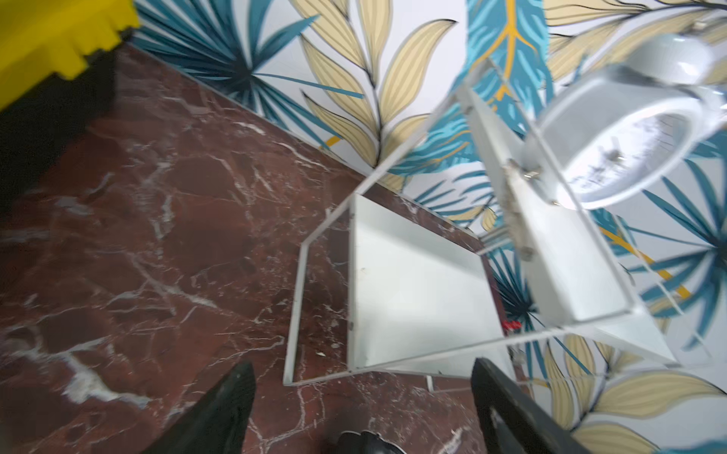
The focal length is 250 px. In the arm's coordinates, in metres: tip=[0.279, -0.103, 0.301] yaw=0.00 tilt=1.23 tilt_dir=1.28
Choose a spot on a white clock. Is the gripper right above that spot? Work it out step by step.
White clock: at (629, 118)
Going straight down, the gripper lands at: (193, 414)
Offset right in the picture ≈ 0.101 m
Offset up in the picture ≈ 0.114 m
Picture right, in the arm's axes = (cos(yaw), sin(yaw)) = (cos(0.00), sin(0.00)) = (1.000, 0.000)
Picture up, in the arm's axes = (-sin(yaw), cos(yaw)) = (0.000, 1.000)
Move = offset right × picture right + offset up × picture up = 0.101 × (1.000, 0.000) + 0.114 × (0.000, 1.000) = (0.101, 0.114) m
Goal = tip + move = (0.279, -0.103) + (0.101, 0.114) = (0.380, 0.011) m
Length of the move = √(0.101² + 0.114²) = 0.152 m
Lined up (within 0.02 m)? 0.152 ≥ 0.02, so no
